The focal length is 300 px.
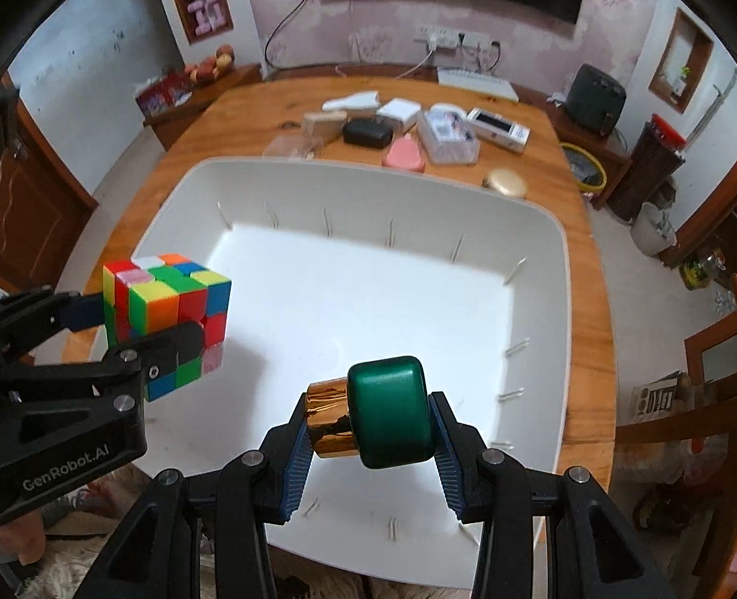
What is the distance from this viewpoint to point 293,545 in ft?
0.348

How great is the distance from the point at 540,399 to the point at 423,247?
15.6 cm

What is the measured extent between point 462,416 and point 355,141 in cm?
32.2

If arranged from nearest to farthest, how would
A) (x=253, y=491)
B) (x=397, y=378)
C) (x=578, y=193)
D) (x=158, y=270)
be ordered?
(x=253, y=491) < (x=397, y=378) < (x=158, y=270) < (x=578, y=193)

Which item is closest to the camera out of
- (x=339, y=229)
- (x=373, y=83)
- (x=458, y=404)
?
(x=458, y=404)

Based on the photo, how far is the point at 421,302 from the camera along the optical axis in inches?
9.52

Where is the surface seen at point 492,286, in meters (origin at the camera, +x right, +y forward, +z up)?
(0.108, 0.246, 0.012)

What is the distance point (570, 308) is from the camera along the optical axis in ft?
0.478

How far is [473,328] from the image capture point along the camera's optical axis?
0.755ft

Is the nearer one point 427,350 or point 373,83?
point 427,350

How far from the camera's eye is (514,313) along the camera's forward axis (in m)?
0.227

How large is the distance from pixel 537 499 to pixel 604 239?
1481mm

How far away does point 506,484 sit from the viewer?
2.28 inches

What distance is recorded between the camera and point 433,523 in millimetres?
165

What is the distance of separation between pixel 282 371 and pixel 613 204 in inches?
64.58

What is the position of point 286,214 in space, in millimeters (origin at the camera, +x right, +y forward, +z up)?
(-76, 263, 79)

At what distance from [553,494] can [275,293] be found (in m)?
0.242

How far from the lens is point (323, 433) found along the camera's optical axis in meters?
0.095

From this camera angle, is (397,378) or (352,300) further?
(352,300)

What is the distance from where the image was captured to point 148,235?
188mm

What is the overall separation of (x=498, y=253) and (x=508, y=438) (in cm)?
14.6

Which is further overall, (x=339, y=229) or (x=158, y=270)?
(x=339, y=229)

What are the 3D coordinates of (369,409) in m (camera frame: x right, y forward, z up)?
(0.000, 0.090, -0.035)
